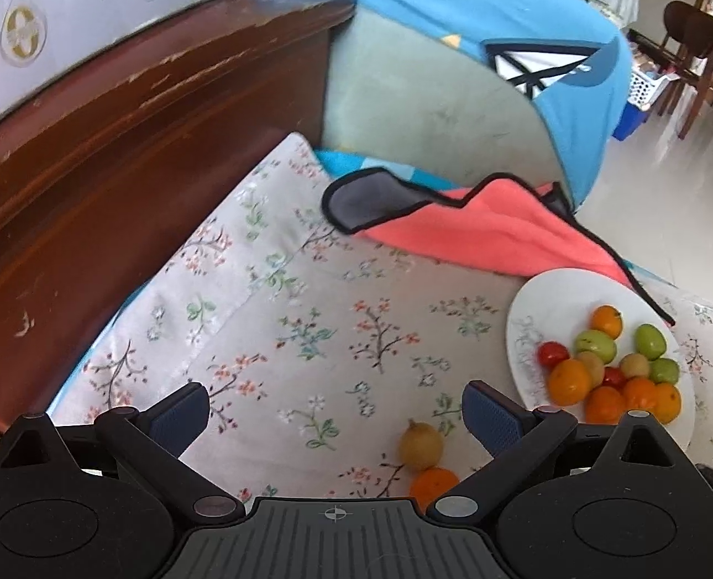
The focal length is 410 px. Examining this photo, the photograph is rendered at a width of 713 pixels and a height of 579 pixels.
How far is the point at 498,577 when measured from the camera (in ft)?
0.145

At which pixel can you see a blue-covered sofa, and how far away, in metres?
(475, 43), 0.332 metres

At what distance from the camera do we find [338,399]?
10.20 inches

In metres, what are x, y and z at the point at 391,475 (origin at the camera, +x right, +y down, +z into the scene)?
(0.022, 0.113, 0.232)

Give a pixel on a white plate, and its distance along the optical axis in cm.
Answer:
[552, 300], 33.0 cm

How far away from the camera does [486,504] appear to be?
0.061 m

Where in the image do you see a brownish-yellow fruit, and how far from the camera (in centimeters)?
(422, 445), 22.6 centimeters

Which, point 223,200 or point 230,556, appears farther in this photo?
point 223,200

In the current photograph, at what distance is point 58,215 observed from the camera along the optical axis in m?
0.173

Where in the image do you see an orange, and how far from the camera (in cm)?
(433,485), 20.9 cm

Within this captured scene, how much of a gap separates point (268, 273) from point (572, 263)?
0.279 m

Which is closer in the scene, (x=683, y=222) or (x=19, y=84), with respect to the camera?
(x=19, y=84)

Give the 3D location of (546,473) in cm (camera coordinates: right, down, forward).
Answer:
(4.1, 3.9, 7.6)

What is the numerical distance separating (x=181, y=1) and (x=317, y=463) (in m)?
0.336

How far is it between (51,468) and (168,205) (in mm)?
232

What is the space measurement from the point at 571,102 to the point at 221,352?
37.9 cm

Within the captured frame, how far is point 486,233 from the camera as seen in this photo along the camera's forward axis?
34.7 cm

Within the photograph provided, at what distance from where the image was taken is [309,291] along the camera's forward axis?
12.43 inches

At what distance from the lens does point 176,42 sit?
196mm

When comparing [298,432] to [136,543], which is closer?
[136,543]

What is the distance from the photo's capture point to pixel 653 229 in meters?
1.052

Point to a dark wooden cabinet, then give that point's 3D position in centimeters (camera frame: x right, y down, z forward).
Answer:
(88,170), at (-14.2, -6.3, 17.9)
